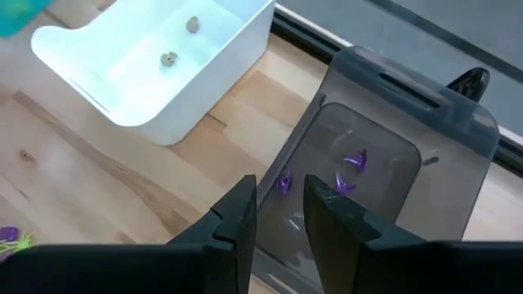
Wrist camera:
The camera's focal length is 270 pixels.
Is the claim 'the dark grey bin at x=392, y=163 is not on the right side of the photo' correct?
No.
Were the photo reflected across its vertical midline, where would the dark grey bin at x=392, y=163 end up, left or right?
Left.
